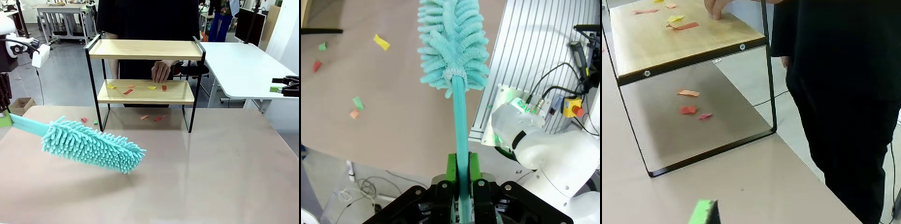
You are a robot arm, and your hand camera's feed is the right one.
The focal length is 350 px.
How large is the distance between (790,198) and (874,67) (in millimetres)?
275

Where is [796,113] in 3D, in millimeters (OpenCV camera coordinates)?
(282, 7, 2181)

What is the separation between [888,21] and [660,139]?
42.1cm

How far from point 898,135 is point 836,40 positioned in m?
1.356

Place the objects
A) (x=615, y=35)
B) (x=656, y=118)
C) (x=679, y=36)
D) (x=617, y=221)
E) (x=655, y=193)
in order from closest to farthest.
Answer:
(x=617, y=221) → (x=655, y=193) → (x=679, y=36) → (x=615, y=35) → (x=656, y=118)

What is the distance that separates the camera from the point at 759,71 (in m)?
2.757

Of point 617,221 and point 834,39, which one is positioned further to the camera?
point 834,39

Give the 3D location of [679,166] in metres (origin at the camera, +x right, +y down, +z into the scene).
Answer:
(-0.108, 0.080, 0.505)

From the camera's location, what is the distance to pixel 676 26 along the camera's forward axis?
546 mm

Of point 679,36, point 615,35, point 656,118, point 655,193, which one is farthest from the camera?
point 656,118

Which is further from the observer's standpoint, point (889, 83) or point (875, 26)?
point (889, 83)

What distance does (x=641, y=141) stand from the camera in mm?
572

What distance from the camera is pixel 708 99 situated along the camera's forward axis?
2.190 feet

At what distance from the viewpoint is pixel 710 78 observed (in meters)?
0.739

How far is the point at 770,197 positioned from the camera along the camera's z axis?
43.9 cm

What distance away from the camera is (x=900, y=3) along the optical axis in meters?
0.499

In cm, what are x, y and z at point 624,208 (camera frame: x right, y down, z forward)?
(-17.5, 13.1, 44.6)

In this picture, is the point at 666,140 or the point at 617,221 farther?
the point at 666,140

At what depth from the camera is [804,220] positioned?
1.312 feet

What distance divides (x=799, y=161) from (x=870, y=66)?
0.697ft

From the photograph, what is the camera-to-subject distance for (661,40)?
0.496m

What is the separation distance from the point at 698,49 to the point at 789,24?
311 mm

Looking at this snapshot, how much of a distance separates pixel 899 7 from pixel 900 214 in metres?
0.968
